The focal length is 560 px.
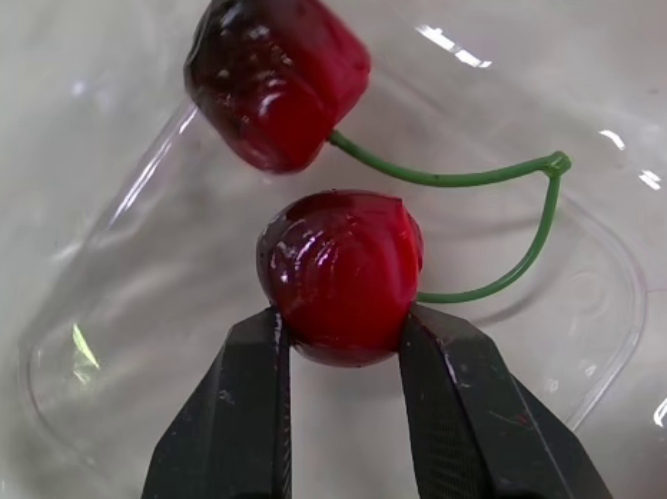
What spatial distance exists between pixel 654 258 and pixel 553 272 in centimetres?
1.9

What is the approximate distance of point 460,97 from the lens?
11.4 centimetres

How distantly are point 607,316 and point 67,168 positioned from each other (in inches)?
4.49

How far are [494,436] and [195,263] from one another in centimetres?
7.2

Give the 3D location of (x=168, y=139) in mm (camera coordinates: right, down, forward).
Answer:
(-35, -23, 116)

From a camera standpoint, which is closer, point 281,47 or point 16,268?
point 281,47

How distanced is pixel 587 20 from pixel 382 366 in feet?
0.25

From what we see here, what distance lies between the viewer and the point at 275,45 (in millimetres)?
87

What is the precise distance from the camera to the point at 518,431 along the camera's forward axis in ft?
0.21

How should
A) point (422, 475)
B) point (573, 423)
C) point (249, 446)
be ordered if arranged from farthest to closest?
1. point (573, 423)
2. point (422, 475)
3. point (249, 446)

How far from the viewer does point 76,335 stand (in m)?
0.12

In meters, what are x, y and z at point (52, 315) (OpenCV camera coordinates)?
(-0.060, 0.014, 0.116)

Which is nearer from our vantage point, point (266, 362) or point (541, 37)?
point (266, 362)

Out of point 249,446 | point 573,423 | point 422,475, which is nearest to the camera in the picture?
point 249,446

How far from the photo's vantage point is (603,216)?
112 millimetres

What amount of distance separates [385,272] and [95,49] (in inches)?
3.19

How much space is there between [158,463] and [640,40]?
112mm

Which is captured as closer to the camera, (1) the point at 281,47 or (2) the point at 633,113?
(1) the point at 281,47

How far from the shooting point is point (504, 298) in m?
0.11

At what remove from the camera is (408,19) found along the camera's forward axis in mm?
115

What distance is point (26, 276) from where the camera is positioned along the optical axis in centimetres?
11.6

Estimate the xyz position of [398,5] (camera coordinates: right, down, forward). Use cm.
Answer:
(1.3, -4.9, 11.5)

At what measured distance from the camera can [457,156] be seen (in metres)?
0.11
